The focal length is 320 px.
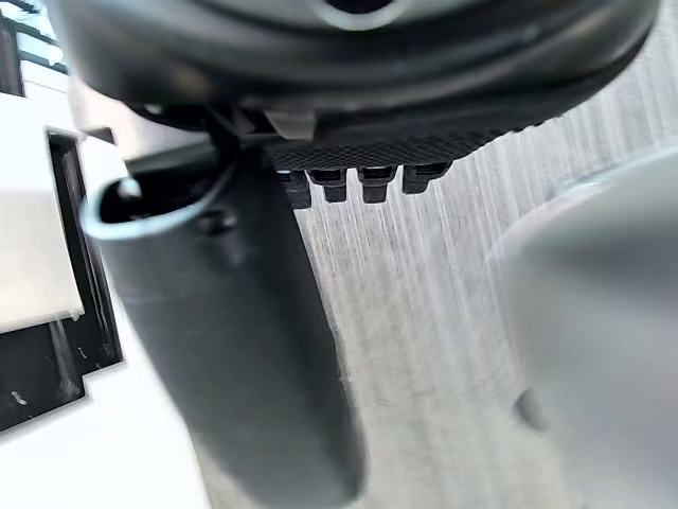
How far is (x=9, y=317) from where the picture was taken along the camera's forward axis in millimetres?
392

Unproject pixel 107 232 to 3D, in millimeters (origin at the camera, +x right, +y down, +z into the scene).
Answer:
(-34, -4, 45)

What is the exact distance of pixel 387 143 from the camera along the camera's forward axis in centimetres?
7.4

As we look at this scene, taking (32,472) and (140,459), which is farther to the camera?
(140,459)

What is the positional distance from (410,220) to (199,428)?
2.179ft

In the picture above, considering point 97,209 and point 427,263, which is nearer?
point 97,209

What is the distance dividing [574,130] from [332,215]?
1.629 ft

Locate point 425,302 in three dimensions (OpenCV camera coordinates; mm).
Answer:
(171, 94, 694)

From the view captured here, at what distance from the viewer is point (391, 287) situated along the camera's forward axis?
2.367ft

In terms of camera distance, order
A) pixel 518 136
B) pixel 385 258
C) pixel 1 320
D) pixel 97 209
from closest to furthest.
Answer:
pixel 97 209, pixel 1 320, pixel 518 136, pixel 385 258

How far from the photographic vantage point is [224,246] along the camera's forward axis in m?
0.05

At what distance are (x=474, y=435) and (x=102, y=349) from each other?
28.16 inches

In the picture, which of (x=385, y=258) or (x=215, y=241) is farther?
(x=385, y=258)

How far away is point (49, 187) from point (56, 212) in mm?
37

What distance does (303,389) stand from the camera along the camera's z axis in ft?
0.21

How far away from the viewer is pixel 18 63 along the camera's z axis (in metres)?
0.46

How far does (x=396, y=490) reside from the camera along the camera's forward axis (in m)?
0.76

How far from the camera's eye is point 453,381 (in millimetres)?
686

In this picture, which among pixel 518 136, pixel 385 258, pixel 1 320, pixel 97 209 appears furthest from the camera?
pixel 385 258

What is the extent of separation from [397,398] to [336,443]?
72.8 cm

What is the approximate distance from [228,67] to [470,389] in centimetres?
75.0

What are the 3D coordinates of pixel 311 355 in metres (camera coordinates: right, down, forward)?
(-0.007, 0.020, 0.065)

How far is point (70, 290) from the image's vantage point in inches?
18.18
